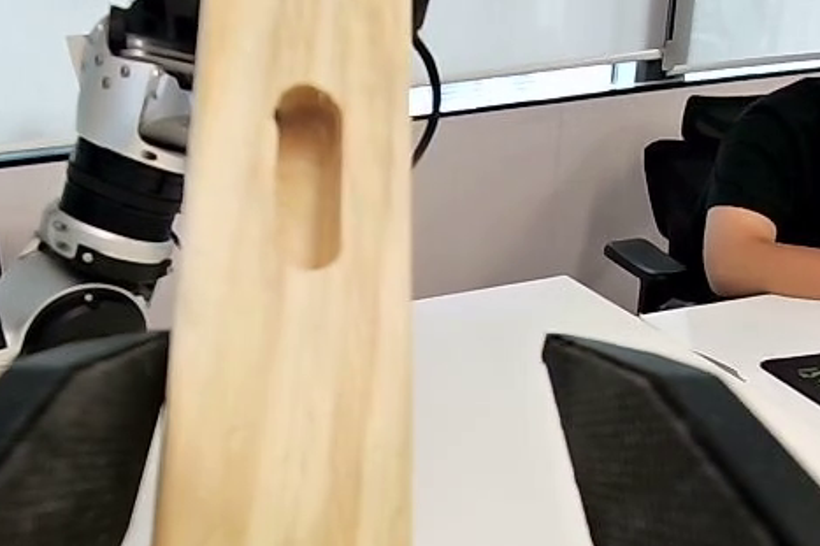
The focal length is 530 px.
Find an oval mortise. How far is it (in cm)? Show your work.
Location: (309, 120)
Opposite edges: (276, 177), (341, 177)
Size in pixels = 341 - 276 = 65 px
Physical size ≈ 1.2 cm
Distance from the camera = focal length × physical size / size in pixels = 530 × 1.2 / 65 = 9.8 cm
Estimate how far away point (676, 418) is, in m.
0.06
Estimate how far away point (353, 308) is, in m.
0.09
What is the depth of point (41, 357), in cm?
7.2
